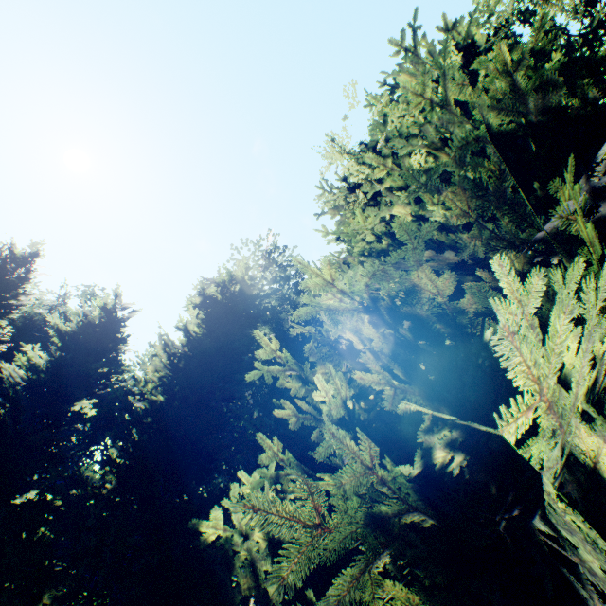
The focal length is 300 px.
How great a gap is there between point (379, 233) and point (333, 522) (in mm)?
7597

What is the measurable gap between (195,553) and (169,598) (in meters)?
1.18

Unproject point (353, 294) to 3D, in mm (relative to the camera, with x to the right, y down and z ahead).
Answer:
(772, -123, 4617)

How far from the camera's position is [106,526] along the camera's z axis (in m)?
8.00

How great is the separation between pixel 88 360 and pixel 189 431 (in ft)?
18.3

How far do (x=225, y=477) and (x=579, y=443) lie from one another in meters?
23.6

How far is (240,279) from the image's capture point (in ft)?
56.4

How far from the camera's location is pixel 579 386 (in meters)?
1.55

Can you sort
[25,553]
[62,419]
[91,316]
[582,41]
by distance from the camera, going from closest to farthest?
[582,41]
[25,553]
[62,419]
[91,316]

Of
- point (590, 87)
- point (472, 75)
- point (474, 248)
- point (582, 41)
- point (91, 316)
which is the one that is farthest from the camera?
point (91, 316)

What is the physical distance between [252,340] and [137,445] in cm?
579

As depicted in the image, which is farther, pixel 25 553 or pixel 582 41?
pixel 25 553

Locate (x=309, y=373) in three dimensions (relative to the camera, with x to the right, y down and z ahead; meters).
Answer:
(0.12, 1.40, 6.03)

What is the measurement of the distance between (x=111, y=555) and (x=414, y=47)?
17.9 metres

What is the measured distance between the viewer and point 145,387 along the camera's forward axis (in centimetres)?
1127

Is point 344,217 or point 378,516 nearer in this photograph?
point 378,516

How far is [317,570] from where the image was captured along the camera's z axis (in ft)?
18.9

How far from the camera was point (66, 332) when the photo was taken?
1230cm

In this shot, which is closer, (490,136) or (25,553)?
(490,136)

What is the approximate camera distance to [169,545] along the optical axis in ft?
26.9

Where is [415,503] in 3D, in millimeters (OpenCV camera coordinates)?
(1103, 1969, 2979)

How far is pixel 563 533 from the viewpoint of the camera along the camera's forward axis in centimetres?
196

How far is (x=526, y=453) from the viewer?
1345 millimetres
